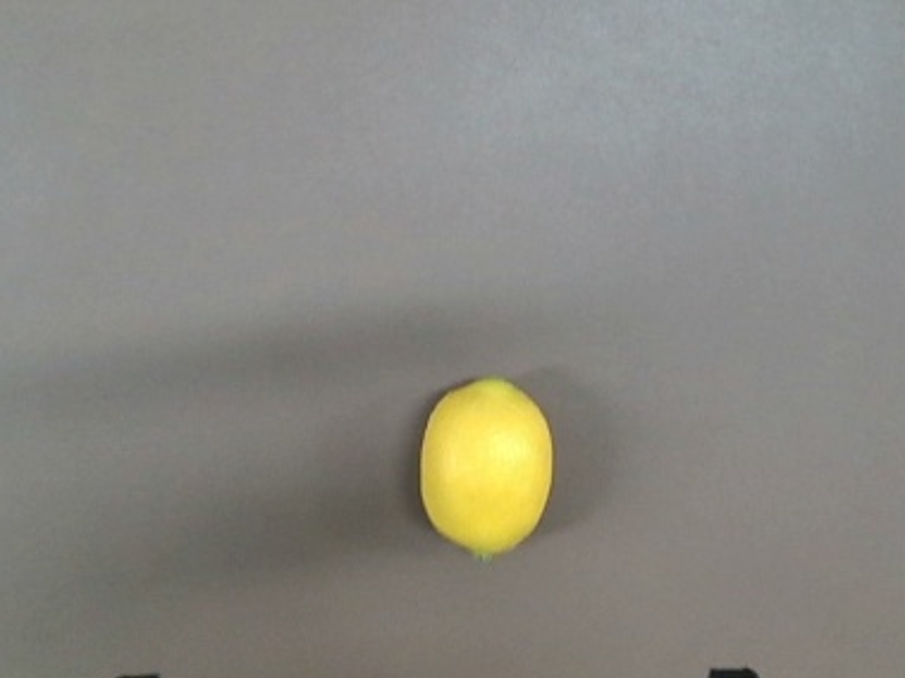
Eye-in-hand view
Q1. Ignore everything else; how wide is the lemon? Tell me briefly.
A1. The estimated width of the lemon is 6.1 cm.

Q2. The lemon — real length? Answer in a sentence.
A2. The overall length of the lemon works out to 8.7 cm.

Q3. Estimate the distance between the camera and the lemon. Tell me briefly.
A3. The lemon appears at a camera distance of 42.6 cm.

